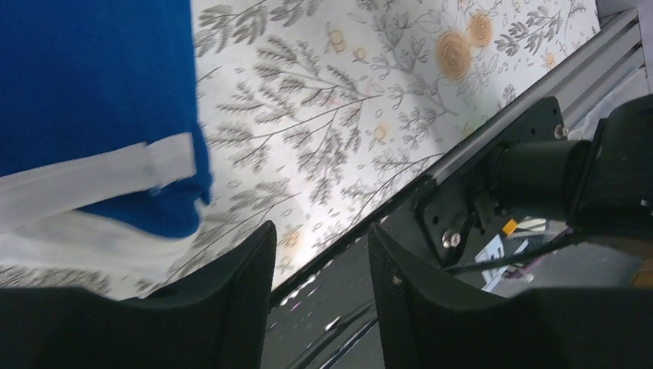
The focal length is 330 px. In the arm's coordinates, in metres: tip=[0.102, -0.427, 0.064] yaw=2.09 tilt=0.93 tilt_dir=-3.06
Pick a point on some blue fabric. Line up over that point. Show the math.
Blue fabric: at (98, 57)
Where the gripper would land: (276, 213)
Gap right in the picture ≈ -0.086 m
Gap up in the picture ≈ 0.075 m
Picture right, in the arm's axes = (cos(yaw), sin(yaw)) = (cos(2.09), sin(2.09)) = (-0.496, 0.868)
Picture up, in the arm's axes = (-sin(yaw), cos(yaw)) = (-0.868, -0.496)
Move = gap right · picture right + gap up · picture up = -0.086 · (-0.496, 0.868) + 0.075 · (-0.868, -0.496) = (-0.022, -0.112) m
Goal = tip + move = (0.102, -0.427) + (-0.022, -0.112) = (0.080, -0.539) m
Distance to move = √((-0.022)² + (-0.112)²) = 0.114 m
Lined up before the move (within 0.02 m)? 0.114 ≥ 0.02, so no
